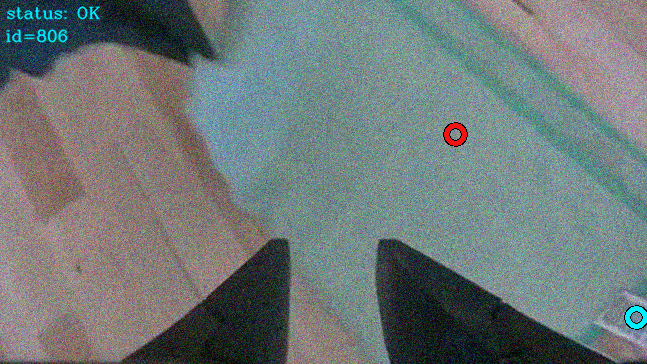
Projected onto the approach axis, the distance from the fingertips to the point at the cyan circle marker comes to 6.0 in.
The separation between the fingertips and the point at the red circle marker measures 10.2 in.
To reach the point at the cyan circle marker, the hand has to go right.
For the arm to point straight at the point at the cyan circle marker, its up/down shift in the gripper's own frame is 5.1 in down.
